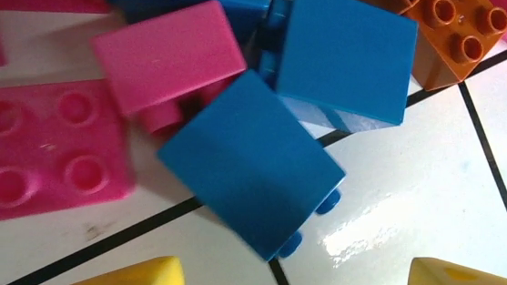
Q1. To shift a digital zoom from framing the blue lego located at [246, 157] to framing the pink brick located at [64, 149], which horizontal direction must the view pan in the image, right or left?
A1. Left

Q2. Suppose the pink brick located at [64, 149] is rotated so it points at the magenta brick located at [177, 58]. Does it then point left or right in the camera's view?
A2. Right

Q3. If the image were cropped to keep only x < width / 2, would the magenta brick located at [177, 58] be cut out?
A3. No

